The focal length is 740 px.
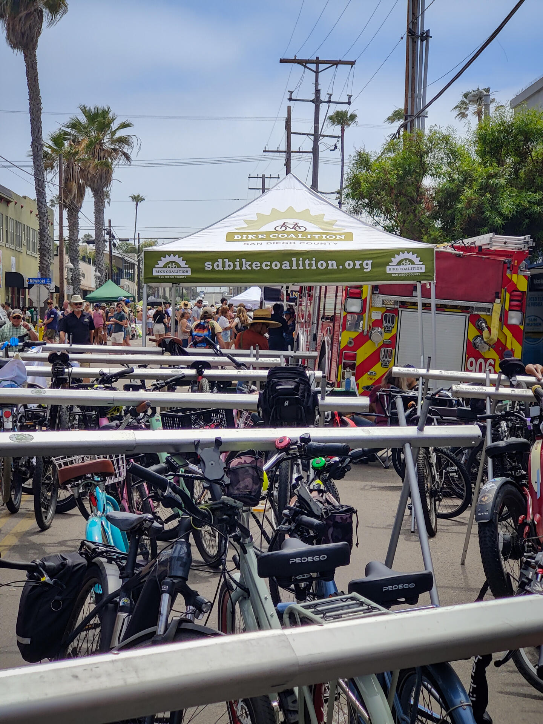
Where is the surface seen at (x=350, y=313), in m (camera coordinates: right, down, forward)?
(1.23, -0.76, 11.42)

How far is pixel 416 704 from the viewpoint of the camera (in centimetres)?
217

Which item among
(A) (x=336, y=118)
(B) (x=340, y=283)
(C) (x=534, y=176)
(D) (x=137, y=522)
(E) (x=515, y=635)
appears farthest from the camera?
(A) (x=336, y=118)

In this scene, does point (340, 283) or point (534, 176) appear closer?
point (340, 283)

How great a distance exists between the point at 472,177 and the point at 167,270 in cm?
1522

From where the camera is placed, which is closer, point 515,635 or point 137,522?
point 515,635

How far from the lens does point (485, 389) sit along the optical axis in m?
5.58

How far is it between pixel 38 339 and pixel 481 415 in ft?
45.0

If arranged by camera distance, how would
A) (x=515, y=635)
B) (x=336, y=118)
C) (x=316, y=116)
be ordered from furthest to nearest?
(x=336, y=118) → (x=316, y=116) → (x=515, y=635)

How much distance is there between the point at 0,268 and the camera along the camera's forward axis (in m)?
43.4

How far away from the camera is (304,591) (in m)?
3.07

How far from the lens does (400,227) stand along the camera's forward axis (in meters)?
23.9

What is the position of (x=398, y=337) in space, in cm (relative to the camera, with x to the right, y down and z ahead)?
(198, -38, 1145)

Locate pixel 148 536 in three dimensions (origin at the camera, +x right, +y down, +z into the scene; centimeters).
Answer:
(-52, 73, 308)

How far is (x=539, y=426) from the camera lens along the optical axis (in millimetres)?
4383

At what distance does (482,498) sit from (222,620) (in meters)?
1.76

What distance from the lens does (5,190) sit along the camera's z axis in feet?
147

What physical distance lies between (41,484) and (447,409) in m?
3.59

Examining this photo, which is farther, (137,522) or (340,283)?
(340,283)

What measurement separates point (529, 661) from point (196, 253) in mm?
7010

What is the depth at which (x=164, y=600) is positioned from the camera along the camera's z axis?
8.22 ft

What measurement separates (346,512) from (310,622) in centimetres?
120

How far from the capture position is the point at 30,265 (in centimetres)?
5300
